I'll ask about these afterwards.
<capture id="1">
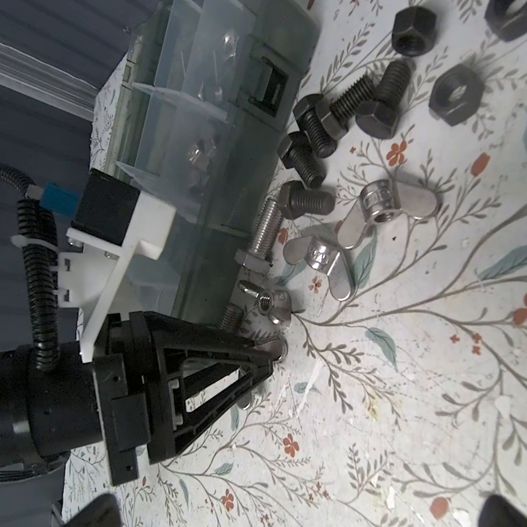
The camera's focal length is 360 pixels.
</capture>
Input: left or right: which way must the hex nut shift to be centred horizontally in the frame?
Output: left
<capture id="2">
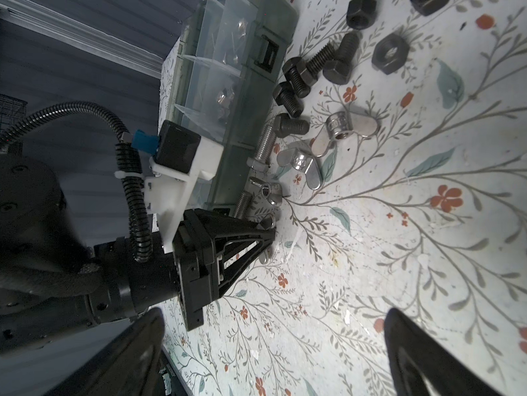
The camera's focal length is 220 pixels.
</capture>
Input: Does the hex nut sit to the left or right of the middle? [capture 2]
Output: right
